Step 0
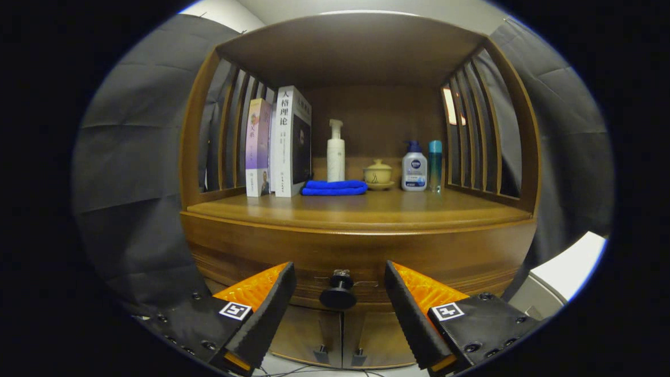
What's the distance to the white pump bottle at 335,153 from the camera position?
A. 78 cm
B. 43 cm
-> B. 43 cm
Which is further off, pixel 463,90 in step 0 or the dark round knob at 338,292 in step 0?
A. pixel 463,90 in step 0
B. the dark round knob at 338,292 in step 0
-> A. pixel 463,90 in step 0
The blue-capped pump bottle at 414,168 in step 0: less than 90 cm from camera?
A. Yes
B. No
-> A. Yes
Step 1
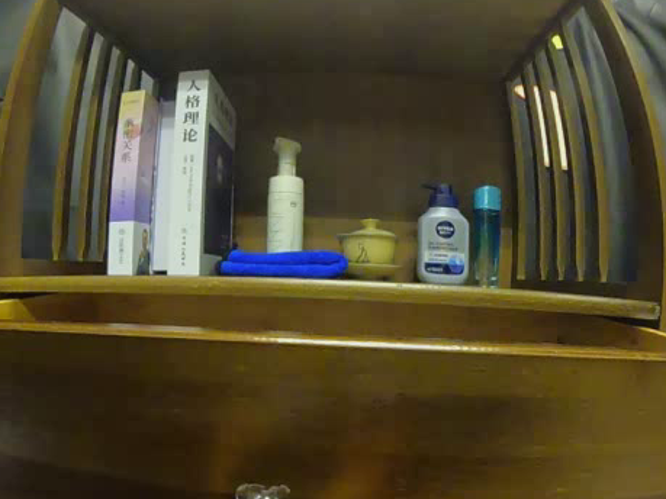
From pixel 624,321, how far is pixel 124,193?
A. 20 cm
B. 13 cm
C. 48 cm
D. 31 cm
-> C. 48 cm
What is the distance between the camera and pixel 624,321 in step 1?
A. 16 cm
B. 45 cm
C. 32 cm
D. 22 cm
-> C. 32 cm
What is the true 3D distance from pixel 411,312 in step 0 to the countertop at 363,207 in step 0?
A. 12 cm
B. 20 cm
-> B. 20 cm
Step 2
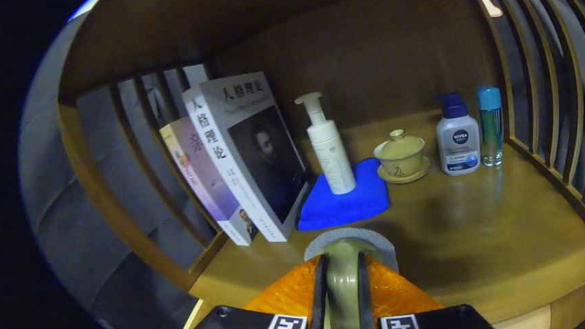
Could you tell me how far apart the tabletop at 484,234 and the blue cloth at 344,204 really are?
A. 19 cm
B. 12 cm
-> A. 19 cm
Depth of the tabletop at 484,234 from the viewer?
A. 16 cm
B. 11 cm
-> A. 16 cm
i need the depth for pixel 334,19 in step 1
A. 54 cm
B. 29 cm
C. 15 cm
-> A. 54 cm
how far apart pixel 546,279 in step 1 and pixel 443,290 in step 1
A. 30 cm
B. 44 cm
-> A. 30 cm
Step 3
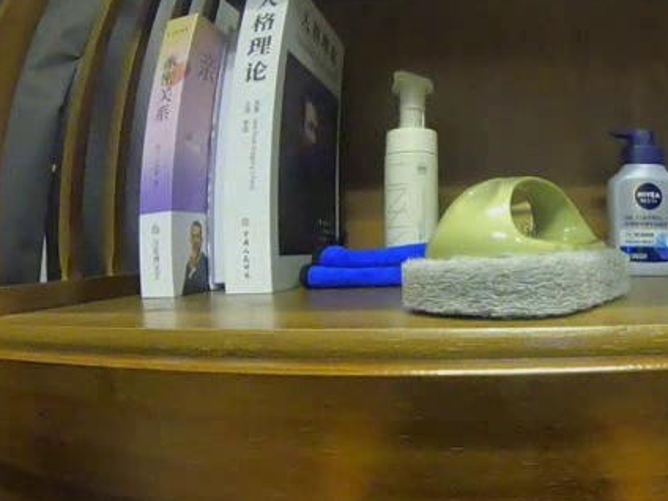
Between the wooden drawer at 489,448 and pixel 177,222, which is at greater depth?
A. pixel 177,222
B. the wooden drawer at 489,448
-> A. pixel 177,222
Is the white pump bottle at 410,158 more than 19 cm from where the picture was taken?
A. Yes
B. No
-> A. Yes
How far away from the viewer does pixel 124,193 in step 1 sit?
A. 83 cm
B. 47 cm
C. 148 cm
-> B. 47 cm
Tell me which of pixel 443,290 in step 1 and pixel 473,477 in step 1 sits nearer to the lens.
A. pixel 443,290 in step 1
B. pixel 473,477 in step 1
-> B. pixel 473,477 in step 1
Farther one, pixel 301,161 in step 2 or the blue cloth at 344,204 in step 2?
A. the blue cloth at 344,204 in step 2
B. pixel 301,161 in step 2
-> B. pixel 301,161 in step 2
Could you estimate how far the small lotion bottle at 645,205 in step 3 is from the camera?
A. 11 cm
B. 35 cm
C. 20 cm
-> B. 35 cm
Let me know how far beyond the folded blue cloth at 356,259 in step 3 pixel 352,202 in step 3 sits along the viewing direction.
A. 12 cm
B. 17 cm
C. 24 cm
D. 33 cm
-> B. 17 cm
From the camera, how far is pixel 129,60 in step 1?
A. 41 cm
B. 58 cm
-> B. 58 cm
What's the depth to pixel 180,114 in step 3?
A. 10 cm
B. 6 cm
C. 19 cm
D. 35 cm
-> D. 35 cm
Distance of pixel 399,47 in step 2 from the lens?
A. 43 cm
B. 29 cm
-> B. 29 cm
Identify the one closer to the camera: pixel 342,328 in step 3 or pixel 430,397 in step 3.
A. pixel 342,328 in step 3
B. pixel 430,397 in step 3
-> B. pixel 430,397 in step 3
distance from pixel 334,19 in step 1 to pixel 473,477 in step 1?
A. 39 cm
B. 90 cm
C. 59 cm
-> C. 59 cm
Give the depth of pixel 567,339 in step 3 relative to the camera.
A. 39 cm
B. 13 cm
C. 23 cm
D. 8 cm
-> B. 13 cm
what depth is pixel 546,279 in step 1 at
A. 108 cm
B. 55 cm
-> B. 55 cm
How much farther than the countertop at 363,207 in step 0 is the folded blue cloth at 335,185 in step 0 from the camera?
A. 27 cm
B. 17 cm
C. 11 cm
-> C. 11 cm
